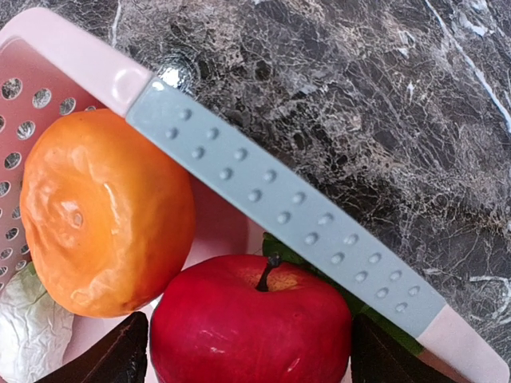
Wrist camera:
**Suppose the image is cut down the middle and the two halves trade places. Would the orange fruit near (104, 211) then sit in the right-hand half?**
Yes

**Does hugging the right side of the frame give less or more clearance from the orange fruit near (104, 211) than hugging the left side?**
More

